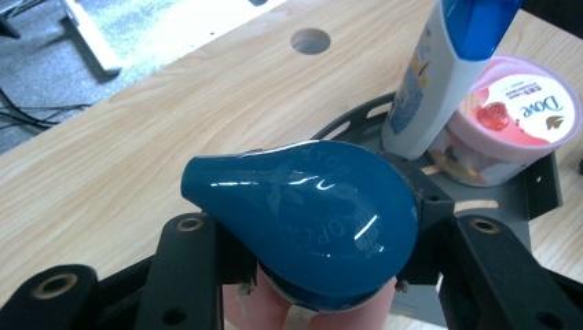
1. What gripper opening do I need for the glossy blue flip cap seen at 312,200? A rough figure will do.
5 centimetres
2. Give the depth of the glossy blue flip cap seen at 312,200 relative to the camera. A rough figure will do.
7 centimetres
